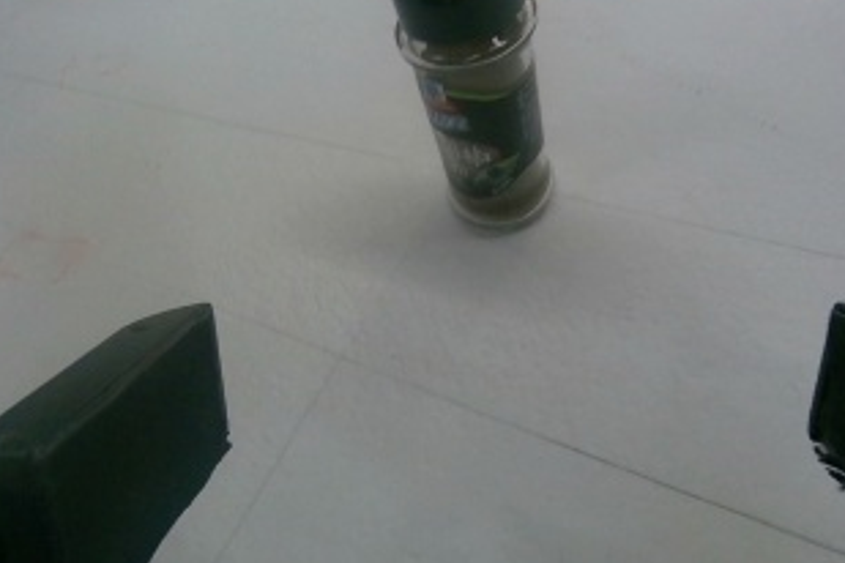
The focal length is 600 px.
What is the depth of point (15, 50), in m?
0.396
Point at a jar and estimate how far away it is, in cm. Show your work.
Position in the image: (471, 94)
Edge pixels: (421, 100), (534, 68)
Span in the image = √((534 - 421)² + (100 - 68)²) = 117 px
Actual span ≈ 3.6 cm
Distance from the camera = focal length · actual span / span in the image = 600 · 3.6 / 117 = 18.5 cm
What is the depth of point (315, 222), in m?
0.252
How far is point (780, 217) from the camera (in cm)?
20.9
